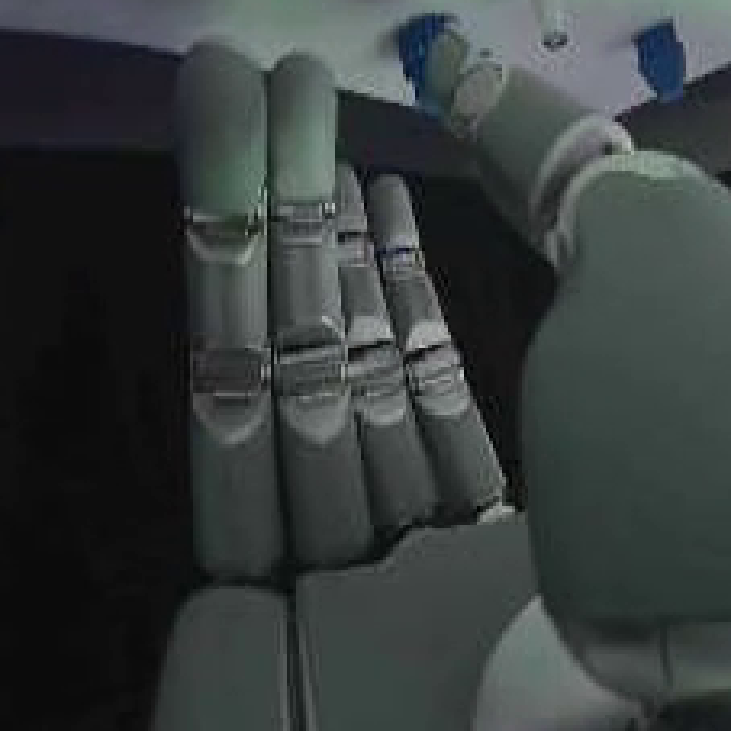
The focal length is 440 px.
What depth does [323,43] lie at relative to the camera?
0.12 meters

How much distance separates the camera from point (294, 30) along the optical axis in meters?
0.12

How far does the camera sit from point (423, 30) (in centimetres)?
11.5

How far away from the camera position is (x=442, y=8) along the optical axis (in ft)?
0.37

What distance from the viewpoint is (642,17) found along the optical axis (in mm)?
117

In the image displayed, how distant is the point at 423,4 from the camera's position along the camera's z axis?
0.364 feet

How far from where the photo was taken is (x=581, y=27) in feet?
0.41

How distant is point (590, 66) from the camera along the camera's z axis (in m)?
0.15

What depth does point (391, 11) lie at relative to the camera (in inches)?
4.43
